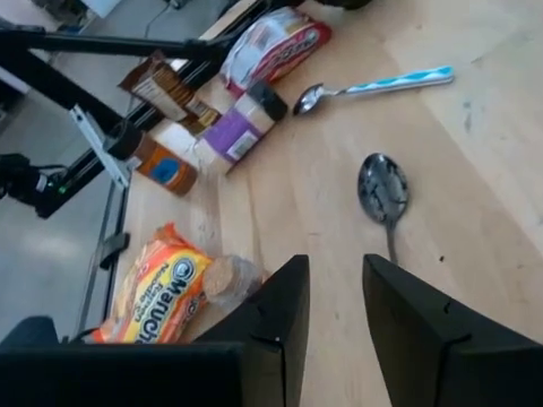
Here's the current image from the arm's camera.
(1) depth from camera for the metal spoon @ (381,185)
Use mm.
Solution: ~265 millimeters
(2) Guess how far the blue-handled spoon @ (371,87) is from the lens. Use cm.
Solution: ~33.8 centimeters
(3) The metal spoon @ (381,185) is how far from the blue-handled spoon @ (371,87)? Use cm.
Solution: ~12.1 centimeters
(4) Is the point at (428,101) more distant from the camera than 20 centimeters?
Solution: Yep
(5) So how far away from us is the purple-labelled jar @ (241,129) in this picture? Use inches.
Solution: ~15.8 inches
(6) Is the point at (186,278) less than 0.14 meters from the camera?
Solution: Nope
